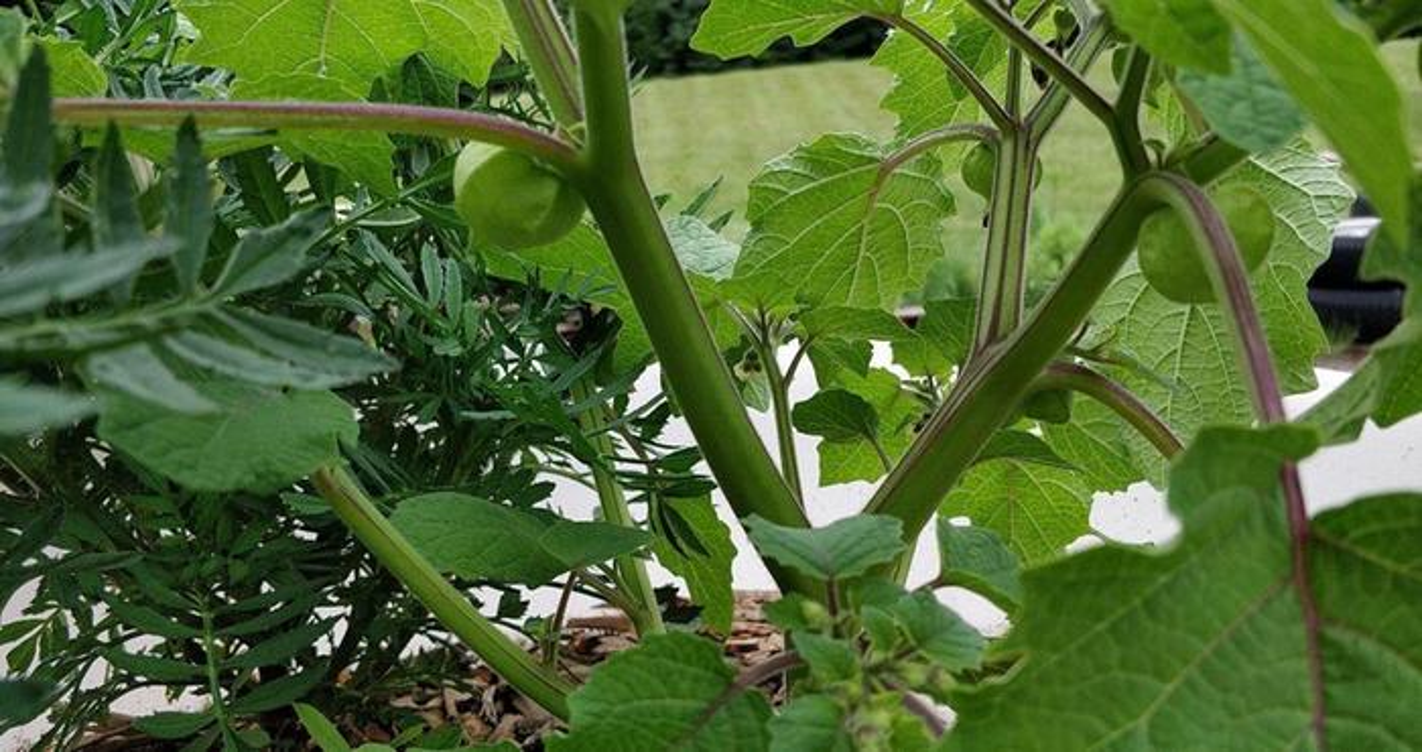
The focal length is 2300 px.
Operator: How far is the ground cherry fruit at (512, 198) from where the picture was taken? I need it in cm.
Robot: 41.1 centimeters
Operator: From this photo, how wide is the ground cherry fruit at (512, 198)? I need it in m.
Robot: 0.024 meters
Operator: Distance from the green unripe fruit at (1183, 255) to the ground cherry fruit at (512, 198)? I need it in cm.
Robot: 11.9 centimeters
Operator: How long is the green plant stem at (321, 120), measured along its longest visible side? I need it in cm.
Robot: 8.9 centimeters
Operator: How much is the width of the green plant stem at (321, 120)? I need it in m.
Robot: 0.004 meters
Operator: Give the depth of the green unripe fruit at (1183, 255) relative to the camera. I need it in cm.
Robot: 39.9 centimeters
